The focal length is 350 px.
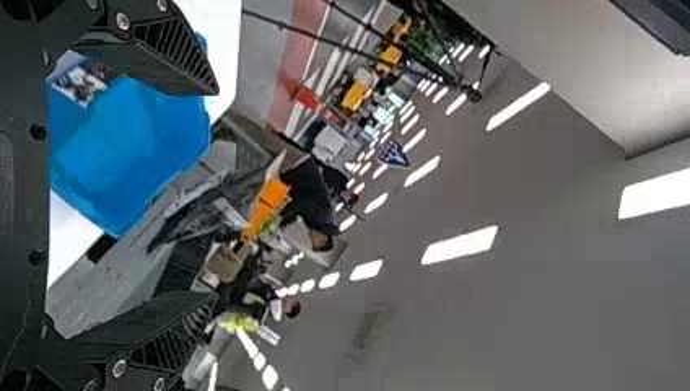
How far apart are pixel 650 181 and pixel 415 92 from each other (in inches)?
303.92

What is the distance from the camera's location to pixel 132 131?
1.833 feet

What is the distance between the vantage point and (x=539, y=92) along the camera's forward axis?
4344 millimetres

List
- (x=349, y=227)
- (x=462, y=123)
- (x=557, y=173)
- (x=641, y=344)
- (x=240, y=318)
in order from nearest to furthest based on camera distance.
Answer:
(x=641, y=344)
(x=240, y=318)
(x=557, y=173)
(x=462, y=123)
(x=349, y=227)

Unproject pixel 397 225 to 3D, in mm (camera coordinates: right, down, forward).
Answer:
(874, 534, 5906)

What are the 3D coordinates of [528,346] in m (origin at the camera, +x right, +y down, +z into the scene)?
(1.133, 0.948, 2.172)

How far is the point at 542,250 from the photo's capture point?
260.0 centimetres

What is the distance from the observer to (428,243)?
4478 mm

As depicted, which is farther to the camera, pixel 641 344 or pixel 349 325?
pixel 349 325

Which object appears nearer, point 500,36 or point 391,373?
point 500,36

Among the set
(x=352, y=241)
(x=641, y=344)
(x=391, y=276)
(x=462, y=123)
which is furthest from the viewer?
(x=352, y=241)

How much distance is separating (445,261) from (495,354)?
4.891 feet

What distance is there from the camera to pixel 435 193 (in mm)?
5367

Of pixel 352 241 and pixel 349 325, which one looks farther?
pixel 352 241

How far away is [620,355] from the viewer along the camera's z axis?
166.9 centimetres

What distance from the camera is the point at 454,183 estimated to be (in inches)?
196.61

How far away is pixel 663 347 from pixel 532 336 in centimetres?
71.7

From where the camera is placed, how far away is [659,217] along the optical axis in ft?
6.366

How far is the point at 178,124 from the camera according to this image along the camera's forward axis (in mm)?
619

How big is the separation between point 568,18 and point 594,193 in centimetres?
122.4

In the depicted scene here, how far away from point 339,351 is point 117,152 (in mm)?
4741

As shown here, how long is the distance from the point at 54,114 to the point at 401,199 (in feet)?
21.455

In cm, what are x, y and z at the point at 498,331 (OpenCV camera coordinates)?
(107.9, 97.2, 246.9)
